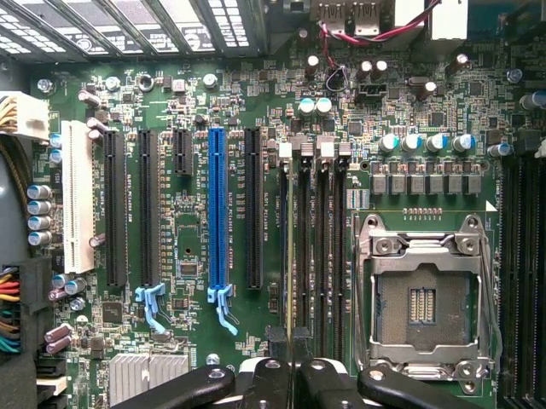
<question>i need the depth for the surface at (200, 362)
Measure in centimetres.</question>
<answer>20.3</answer>
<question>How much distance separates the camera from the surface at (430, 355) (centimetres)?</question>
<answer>19.1</answer>
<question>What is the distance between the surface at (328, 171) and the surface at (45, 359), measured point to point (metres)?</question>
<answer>0.206</answer>
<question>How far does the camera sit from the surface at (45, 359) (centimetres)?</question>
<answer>20.4</answer>
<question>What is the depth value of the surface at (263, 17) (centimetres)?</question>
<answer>16.1</answer>
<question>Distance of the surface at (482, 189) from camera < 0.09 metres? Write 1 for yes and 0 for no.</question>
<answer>0</answer>
